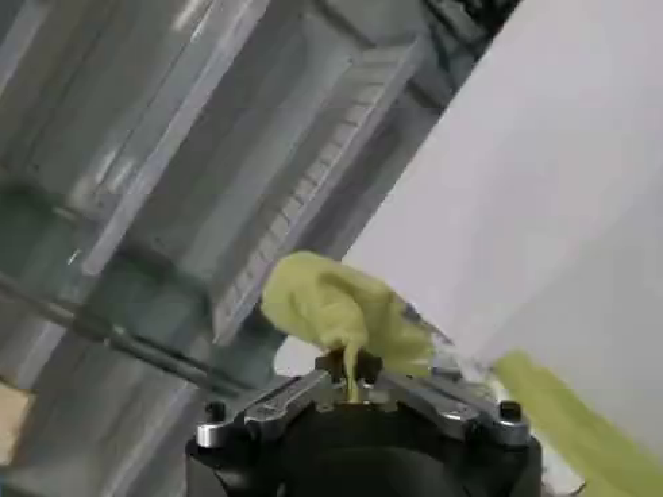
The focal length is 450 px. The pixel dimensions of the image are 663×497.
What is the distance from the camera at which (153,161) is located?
0.952m

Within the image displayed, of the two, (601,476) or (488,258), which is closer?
(601,476)

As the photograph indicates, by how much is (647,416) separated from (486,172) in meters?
0.314

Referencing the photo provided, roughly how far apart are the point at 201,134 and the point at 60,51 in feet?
1.303

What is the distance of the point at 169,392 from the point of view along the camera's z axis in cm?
119.7

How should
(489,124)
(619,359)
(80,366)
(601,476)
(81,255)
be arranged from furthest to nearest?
(80,366) > (81,255) > (489,124) > (619,359) > (601,476)

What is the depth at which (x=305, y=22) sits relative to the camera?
1305 millimetres

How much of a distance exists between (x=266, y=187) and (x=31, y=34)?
2.366ft

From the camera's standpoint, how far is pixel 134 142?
127.3cm

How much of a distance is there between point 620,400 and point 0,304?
1.512 metres

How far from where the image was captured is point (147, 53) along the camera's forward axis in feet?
4.007

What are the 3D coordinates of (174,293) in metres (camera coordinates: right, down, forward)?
(-0.470, 0.136, 1.325)

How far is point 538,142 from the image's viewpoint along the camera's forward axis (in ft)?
1.593

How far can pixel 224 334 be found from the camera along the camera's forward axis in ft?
3.737

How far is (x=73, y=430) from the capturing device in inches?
57.32

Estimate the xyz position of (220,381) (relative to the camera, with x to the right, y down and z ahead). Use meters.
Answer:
(-0.264, 0.317, 1.052)

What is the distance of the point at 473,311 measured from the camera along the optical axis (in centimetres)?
43.9

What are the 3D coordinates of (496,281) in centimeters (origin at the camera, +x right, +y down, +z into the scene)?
(16.0, 3.2, 43.5)

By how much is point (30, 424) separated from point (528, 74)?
1.676 metres

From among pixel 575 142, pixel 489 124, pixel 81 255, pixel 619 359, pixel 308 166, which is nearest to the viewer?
pixel 619 359

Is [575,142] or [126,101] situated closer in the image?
[575,142]

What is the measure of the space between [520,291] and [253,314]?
1.183 meters
